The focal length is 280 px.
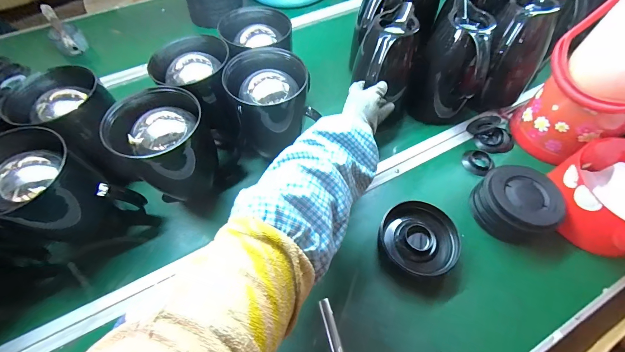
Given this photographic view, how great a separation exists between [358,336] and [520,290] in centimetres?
28.5

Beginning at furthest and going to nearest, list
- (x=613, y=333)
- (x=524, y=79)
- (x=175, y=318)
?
(x=524, y=79) > (x=613, y=333) > (x=175, y=318)

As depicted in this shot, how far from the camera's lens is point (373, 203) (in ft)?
1.663

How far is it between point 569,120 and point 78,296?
89.1 cm

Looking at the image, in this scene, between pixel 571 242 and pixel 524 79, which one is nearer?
pixel 571 242

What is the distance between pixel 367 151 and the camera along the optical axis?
1.214 feet

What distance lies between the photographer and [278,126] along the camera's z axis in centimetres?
47.5

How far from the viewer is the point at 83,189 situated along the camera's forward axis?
0.416m

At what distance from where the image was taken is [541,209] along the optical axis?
1.454 feet

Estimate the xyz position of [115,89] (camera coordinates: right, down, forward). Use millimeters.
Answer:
(-447, -196, 629)

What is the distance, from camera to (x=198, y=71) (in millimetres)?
485

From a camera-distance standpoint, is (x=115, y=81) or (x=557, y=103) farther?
(x=115, y=81)

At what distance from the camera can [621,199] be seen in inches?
17.94

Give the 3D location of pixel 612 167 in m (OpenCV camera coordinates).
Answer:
(0.548, -0.015, 0.508)

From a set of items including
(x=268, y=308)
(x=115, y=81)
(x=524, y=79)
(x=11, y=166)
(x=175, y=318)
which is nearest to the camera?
(x=175, y=318)

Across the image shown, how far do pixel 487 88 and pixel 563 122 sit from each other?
0.159 meters

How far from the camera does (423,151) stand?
0.576 meters

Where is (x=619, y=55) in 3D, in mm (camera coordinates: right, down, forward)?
(437, -172, 396)

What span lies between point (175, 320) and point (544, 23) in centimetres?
69.3

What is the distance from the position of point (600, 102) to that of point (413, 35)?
29.9 cm

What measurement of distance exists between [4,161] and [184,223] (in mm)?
255

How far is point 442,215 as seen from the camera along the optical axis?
45.4 cm

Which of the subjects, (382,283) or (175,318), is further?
(382,283)
